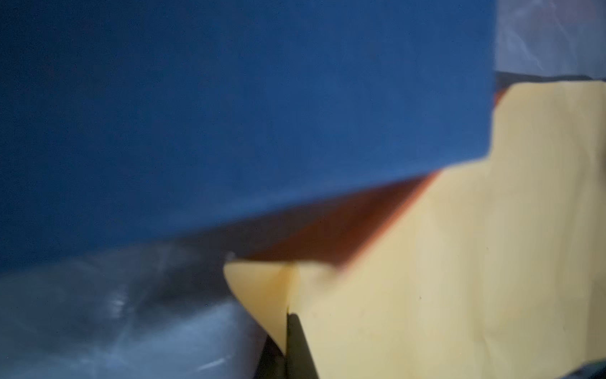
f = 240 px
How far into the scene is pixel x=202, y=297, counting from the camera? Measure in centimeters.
11.1 cm

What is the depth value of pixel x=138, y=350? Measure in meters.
0.101 m

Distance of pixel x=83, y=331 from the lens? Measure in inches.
3.6 in

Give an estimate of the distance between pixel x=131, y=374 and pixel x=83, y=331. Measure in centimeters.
2.8 cm

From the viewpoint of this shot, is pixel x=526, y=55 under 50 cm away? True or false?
true

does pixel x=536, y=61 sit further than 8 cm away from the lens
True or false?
true

